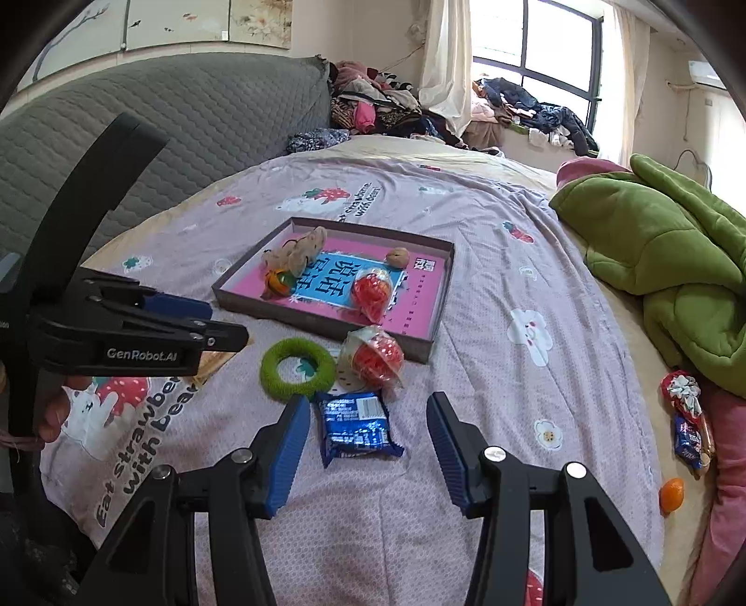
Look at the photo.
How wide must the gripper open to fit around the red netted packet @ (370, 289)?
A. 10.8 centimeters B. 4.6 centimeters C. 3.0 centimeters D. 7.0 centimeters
B.
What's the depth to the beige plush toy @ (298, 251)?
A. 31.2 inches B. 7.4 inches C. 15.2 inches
C.
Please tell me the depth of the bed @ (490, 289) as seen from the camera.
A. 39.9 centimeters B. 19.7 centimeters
A.
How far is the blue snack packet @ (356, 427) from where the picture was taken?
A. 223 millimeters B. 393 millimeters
A.
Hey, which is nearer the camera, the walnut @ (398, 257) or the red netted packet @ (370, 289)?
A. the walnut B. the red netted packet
B.
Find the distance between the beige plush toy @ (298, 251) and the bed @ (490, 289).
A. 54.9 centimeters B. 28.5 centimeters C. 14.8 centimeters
B.
